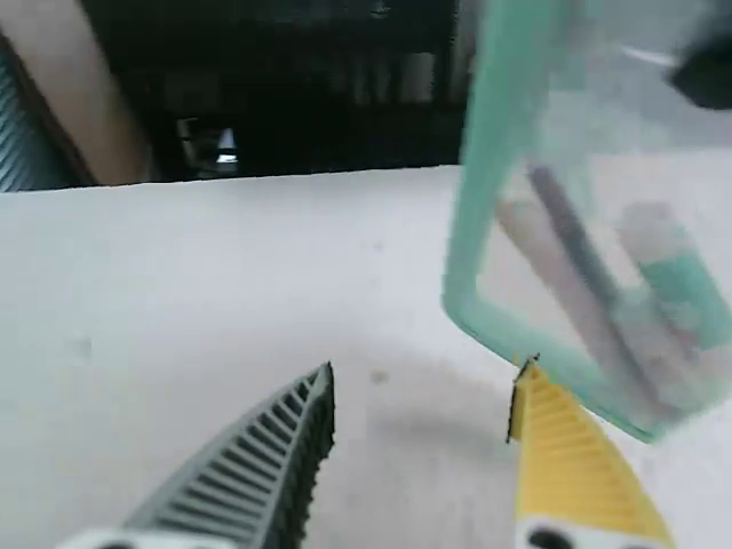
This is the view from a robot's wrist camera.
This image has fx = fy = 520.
<question>So which is further, the spot at pixel (270, 165) or the spot at pixel (12, 105)?</question>
<answer>The spot at pixel (12, 105)</answer>
<question>When you look at this picture and think about how far things are from the camera, which would you say is nearer, the spot at pixel (334, 104) or the spot at pixel (20, 142)?</question>
<answer>The spot at pixel (334, 104)</answer>
<question>Does the spot at pixel (110, 432) sit beyond the 60 cm mark from the camera?</question>
<answer>No</answer>
<question>When you look at this picture and think about how far things are from the camera, which would you say is nearer, the spot at pixel (89, 94) or the spot at pixel (402, 267)?</question>
<answer>The spot at pixel (402, 267)</answer>
